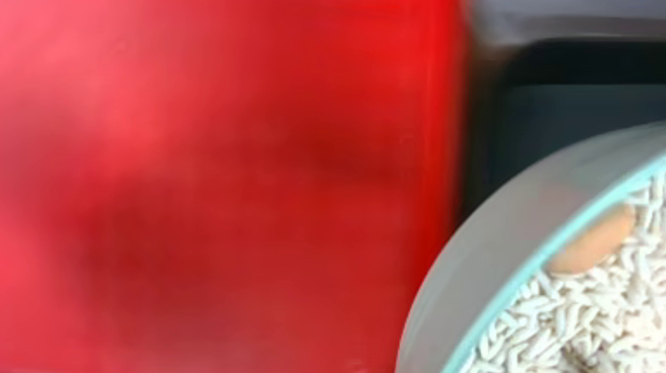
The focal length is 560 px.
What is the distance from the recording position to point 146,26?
0.266m

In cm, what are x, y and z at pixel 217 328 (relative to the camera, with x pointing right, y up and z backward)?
(-5.2, -6.5, -26.2)

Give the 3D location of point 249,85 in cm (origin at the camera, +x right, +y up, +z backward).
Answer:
(-3.6, 4.5, -25.7)

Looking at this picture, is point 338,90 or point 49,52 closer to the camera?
point 338,90

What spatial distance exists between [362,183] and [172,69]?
101 millimetres

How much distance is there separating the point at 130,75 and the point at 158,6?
1.32 inches

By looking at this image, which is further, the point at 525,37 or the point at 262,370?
the point at 262,370

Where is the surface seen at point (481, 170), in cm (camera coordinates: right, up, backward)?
(6.4, 0.7, -23.7)

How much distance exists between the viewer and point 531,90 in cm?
23.2

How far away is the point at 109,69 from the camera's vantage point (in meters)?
0.270

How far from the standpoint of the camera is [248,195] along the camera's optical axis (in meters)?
0.258

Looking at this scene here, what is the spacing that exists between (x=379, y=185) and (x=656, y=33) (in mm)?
132

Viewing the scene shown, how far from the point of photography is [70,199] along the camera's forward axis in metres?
0.275

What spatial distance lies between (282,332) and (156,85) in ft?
0.413

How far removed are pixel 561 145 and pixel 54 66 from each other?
232mm

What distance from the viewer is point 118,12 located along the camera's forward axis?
0.268 meters

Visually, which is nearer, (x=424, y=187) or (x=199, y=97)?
(x=424, y=187)

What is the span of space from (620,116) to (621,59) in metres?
0.024

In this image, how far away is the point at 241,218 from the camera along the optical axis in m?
0.259

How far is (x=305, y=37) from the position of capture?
0.824ft

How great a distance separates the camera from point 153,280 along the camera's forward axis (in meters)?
0.268
